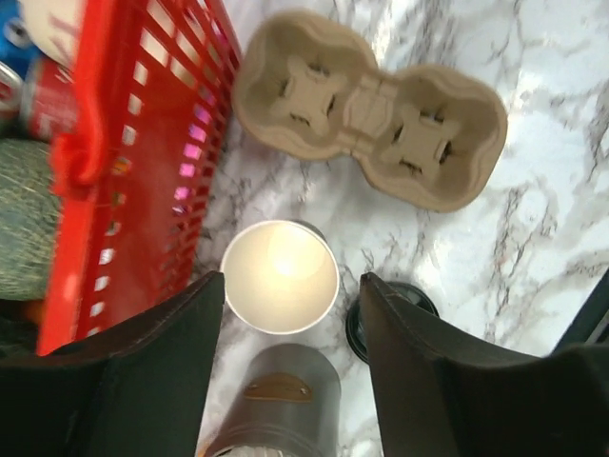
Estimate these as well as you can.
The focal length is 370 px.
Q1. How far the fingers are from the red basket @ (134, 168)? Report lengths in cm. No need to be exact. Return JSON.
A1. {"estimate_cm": 11}

